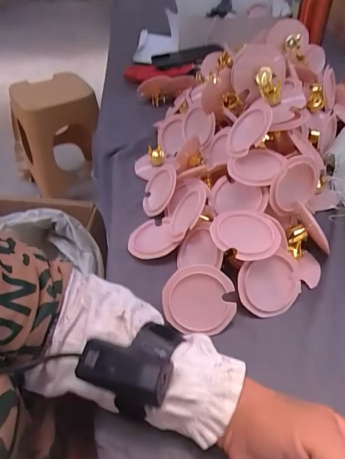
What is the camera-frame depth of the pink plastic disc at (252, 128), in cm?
47.2
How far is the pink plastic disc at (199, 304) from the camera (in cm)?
37.0
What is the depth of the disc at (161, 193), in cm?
51.3
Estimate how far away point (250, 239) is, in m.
0.396
